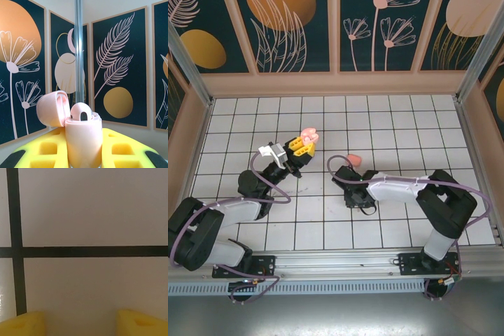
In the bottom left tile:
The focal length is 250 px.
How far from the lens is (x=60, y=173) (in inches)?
3.16

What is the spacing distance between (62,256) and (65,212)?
0.016 m

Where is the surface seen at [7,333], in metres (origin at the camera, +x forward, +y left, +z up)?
(0.074, 0.022, -0.024)

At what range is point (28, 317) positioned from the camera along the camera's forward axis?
84mm

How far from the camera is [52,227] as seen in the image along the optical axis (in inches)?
3.36

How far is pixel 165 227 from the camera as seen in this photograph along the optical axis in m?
0.086

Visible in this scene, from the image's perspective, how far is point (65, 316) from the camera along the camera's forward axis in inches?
3.73

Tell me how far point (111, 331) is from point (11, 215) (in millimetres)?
56

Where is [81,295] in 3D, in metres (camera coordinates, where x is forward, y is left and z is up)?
(0.093, 0.001, -0.016)

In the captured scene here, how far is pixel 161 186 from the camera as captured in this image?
0.268 feet

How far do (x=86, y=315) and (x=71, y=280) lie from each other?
15 millimetres

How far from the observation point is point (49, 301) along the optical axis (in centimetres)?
9.3

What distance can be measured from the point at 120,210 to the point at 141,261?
1.9 centimetres

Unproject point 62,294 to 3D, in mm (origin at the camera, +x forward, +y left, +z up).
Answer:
(92, 8, -15)

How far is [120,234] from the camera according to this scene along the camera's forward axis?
0.282 ft

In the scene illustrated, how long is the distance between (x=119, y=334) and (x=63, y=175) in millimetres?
58

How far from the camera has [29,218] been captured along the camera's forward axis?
84mm

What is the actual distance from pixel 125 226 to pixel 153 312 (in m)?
0.034
